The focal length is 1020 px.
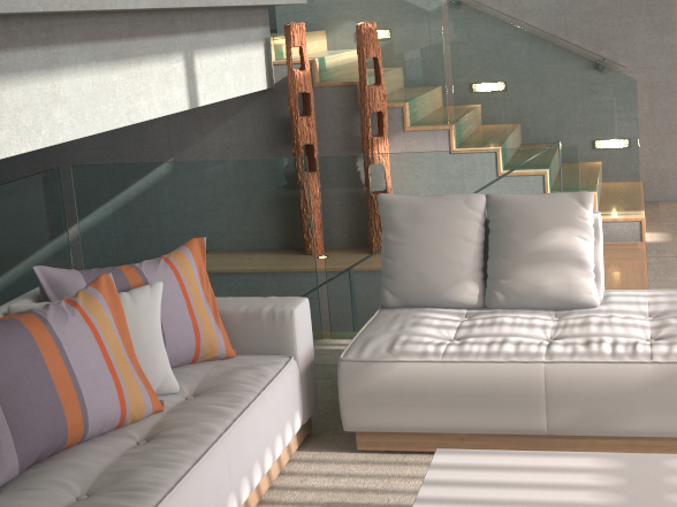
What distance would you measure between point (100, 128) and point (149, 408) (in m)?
1.94

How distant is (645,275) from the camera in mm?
6061

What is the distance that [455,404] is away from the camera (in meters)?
3.82

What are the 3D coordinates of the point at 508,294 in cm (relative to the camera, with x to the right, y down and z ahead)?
(72, 18, 432)

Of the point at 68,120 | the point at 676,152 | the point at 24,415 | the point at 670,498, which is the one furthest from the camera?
the point at 676,152

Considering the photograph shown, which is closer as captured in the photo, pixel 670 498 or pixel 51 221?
pixel 670 498

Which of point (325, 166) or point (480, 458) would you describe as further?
point (325, 166)

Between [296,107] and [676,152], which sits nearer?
[296,107]

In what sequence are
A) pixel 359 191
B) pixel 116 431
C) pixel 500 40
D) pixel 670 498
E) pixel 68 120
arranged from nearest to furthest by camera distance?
pixel 670 498 → pixel 116 431 → pixel 68 120 → pixel 359 191 → pixel 500 40

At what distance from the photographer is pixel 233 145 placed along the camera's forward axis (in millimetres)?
7505

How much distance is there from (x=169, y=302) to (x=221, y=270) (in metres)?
1.62

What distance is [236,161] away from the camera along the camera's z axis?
17.5 feet

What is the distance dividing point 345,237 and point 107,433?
2101mm

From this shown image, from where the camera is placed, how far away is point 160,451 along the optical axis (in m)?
3.20

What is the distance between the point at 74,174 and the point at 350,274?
1607 millimetres

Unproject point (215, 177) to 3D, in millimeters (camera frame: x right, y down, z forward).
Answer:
(-639, -401, 5381)

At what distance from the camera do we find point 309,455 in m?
4.06

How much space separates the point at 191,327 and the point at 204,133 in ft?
12.6

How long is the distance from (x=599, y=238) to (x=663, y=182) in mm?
4047

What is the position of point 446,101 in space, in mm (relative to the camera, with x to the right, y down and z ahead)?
(756, -1069, 7075)

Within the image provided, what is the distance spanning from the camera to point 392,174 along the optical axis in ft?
16.8

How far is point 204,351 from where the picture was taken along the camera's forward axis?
13.0 ft

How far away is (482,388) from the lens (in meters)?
3.78
